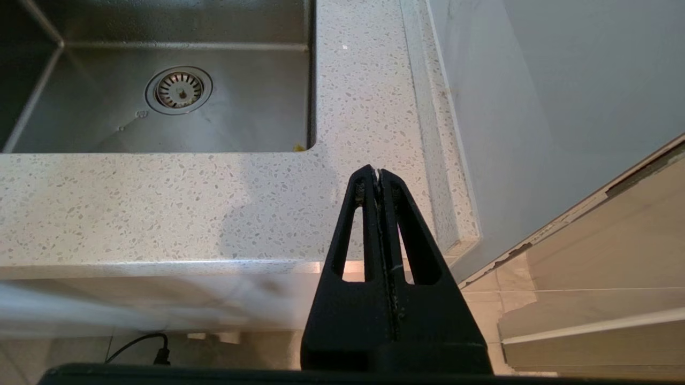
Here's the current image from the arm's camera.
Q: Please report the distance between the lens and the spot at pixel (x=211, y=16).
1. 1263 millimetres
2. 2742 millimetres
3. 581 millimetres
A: 3.
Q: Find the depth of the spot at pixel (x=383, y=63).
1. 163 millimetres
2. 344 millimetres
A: 2.
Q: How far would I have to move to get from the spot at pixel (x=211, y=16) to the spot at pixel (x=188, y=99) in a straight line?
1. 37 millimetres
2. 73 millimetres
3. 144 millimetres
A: 3.
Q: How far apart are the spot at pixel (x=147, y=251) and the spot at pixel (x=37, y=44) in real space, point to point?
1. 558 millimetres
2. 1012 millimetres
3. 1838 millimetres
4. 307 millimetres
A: 1.
